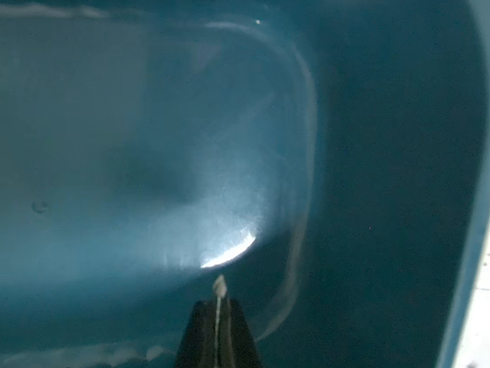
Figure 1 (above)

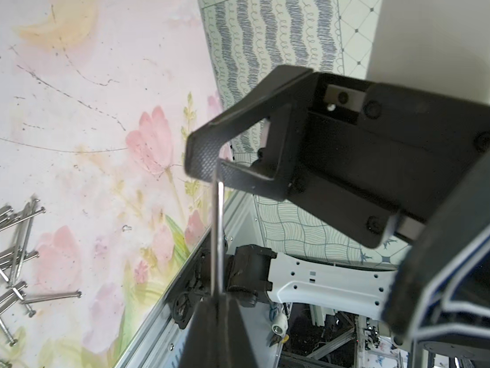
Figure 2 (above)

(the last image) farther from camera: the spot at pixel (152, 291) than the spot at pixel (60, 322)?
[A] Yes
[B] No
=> A
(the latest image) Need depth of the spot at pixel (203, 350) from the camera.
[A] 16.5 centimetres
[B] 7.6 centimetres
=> B
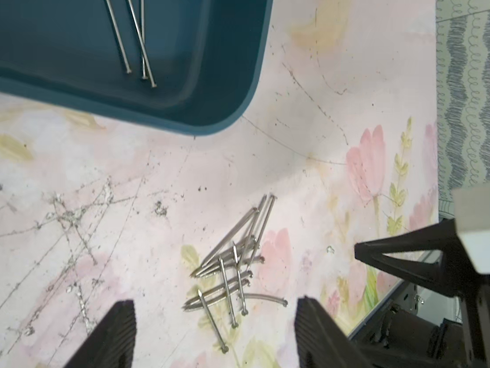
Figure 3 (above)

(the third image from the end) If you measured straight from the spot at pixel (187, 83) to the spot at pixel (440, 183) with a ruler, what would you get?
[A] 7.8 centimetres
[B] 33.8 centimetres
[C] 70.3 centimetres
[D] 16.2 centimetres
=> A
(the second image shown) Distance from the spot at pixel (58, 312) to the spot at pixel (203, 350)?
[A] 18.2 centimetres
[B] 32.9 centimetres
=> B
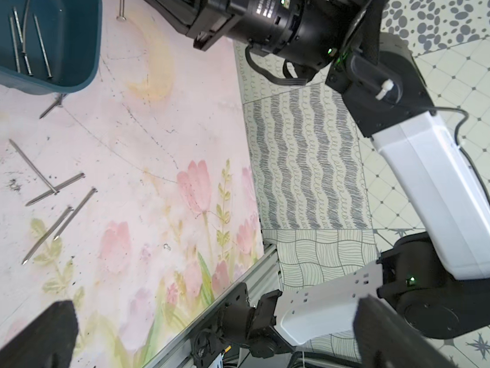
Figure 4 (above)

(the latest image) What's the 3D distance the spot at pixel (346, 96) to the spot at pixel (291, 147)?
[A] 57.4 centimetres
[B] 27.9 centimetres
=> A
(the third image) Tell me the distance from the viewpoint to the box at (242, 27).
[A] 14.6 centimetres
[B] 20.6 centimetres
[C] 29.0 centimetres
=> B
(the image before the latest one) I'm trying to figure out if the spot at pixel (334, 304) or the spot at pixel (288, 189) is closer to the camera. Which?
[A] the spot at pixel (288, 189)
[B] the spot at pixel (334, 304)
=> A
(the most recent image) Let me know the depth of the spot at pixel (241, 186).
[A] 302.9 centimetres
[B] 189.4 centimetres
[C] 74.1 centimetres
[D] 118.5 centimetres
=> C
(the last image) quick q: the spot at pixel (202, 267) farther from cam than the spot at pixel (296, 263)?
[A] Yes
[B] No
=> B
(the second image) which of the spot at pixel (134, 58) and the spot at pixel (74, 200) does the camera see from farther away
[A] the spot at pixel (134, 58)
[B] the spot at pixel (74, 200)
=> A
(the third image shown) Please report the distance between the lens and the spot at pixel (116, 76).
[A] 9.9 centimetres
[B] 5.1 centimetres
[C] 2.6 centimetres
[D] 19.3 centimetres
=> D
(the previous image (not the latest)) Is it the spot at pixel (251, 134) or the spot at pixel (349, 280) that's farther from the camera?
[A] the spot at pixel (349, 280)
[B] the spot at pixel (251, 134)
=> A
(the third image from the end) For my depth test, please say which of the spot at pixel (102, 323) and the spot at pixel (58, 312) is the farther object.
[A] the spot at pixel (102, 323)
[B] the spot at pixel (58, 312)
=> A
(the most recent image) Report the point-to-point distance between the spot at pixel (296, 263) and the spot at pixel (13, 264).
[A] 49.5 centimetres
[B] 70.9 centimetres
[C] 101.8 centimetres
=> B
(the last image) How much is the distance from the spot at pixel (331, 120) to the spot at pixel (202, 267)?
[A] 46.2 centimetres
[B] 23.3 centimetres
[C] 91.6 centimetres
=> A
